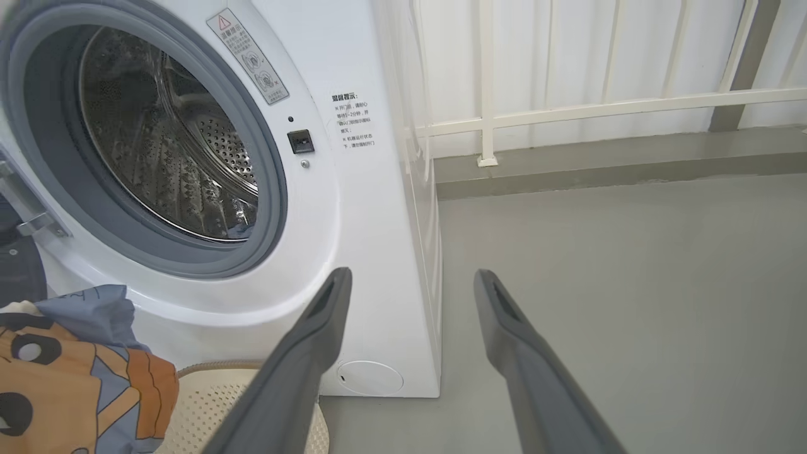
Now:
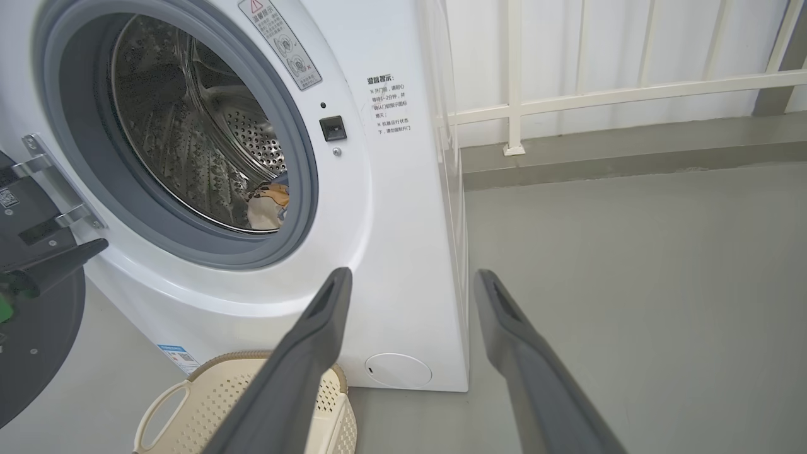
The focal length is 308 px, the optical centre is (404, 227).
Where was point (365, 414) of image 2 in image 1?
[338, 423]
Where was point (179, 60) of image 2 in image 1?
[151, 68]
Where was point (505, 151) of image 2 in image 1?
[479, 162]
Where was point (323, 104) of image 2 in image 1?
[290, 118]
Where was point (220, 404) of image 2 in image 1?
[189, 416]
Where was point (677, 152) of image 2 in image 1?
[639, 164]
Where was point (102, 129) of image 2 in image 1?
[68, 136]
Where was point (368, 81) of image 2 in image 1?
[333, 98]
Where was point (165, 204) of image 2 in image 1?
[132, 212]
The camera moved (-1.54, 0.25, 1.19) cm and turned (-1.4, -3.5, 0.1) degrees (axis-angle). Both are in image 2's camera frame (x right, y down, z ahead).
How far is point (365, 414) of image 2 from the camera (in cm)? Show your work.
Same point in image 1: (338, 423)
Lens distortion: small
Without the rotation = (338, 423) rotated by (1.4, 3.5, -0.1) degrees = (359, 411)
Parallax in x = 359 − 365 = -6 px, too small to triangulate
Depth by eye ≈ 51.4 cm
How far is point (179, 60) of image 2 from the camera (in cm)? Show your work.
Same point in image 1: (151, 68)
Lens distortion: too large to triangulate
Depth by eye ≈ 58.0 cm
